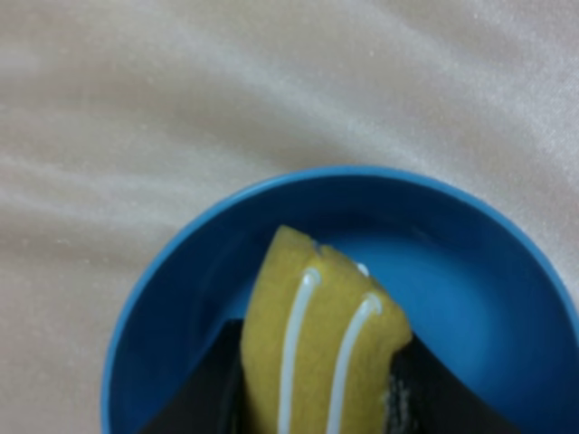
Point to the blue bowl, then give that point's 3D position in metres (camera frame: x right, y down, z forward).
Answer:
(164, 272), at (-0.032, 0.014, 0.138)

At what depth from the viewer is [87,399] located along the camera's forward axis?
0.186m

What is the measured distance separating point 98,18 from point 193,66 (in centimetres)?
3.2

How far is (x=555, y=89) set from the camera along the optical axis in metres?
0.176

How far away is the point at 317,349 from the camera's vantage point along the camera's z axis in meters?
0.093

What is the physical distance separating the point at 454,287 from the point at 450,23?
8.2 centimetres

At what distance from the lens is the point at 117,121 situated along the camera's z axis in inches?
6.91

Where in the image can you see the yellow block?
(317, 344)

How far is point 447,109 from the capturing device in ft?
0.578

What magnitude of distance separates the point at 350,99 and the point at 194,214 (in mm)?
63

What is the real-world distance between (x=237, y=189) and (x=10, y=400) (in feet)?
0.341

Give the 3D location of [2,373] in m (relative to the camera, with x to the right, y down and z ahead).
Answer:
(-0.096, 0.052, 0.185)

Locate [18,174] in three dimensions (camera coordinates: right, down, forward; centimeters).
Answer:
(-8.7, -1.4, 17.7)

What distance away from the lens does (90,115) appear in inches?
6.89

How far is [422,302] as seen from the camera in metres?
0.173

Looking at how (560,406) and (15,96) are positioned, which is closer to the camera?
(560,406)

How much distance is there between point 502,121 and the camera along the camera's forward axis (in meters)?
0.177

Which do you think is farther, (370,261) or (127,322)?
(370,261)
